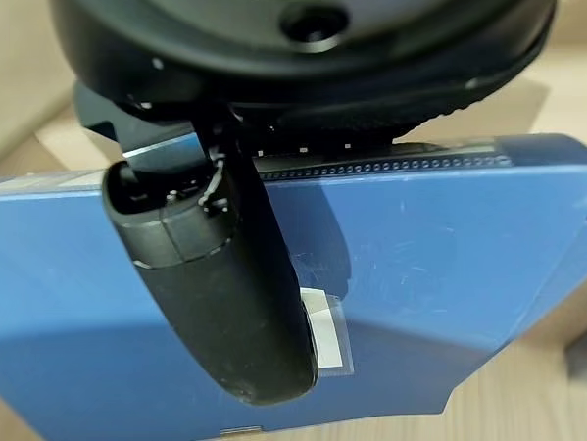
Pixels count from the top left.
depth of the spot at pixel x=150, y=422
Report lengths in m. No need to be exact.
0.17 meters
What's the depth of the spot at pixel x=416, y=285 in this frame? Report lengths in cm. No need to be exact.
11 centimeters
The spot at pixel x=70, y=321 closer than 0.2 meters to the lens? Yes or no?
yes
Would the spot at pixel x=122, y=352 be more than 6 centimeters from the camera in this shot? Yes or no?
yes
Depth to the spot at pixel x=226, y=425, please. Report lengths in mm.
172 millimeters
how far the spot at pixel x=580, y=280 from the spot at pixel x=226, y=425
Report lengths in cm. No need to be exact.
18 centimeters
